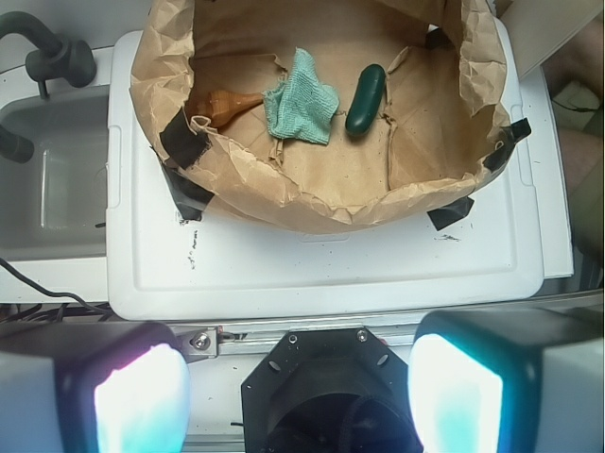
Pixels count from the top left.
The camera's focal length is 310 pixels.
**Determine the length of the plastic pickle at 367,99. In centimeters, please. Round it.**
Approximately 7 centimeters.

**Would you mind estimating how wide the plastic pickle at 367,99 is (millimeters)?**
Approximately 24 millimeters.

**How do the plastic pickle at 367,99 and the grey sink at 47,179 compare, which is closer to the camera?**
The plastic pickle.

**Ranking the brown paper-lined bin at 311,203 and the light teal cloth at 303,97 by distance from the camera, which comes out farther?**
The light teal cloth.

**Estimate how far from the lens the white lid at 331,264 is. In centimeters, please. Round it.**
Approximately 29 centimeters.

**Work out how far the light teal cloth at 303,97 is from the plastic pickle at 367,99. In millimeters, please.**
Approximately 57 millimeters.

